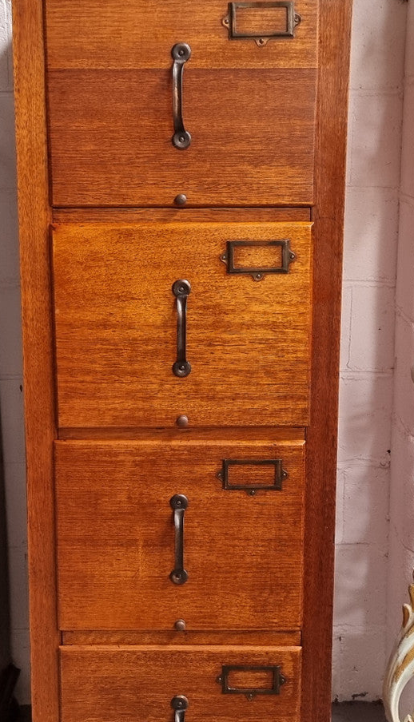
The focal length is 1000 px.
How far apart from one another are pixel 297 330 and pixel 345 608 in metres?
1.00

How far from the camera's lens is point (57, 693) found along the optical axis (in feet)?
5.51

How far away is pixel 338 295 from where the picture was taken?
5.18ft

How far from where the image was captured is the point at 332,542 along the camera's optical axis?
1639 millimetres

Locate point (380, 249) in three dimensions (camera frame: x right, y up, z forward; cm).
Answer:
(38, 24, 220)

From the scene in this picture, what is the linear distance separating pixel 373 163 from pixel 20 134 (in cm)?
91

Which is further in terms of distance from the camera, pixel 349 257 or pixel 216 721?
pixel 349 257

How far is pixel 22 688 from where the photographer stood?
233 centimetres

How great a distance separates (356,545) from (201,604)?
75 cm

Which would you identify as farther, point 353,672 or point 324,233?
point 353,672

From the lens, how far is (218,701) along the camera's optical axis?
1.67 meters

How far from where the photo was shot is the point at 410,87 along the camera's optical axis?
6.90 ft

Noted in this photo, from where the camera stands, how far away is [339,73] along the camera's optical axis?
1.52m

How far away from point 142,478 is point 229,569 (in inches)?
8.3

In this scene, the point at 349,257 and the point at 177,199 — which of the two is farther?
the point at 349,257

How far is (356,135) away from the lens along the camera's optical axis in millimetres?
2156

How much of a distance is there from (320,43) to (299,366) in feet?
1.60

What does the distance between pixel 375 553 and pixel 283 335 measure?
3.03 feet

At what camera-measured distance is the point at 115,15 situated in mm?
1498

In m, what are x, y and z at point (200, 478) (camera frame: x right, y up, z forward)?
(-0.01, -0.19, 1.61)

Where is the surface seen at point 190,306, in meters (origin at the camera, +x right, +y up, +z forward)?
(-0.03, 0.08, 1.56)
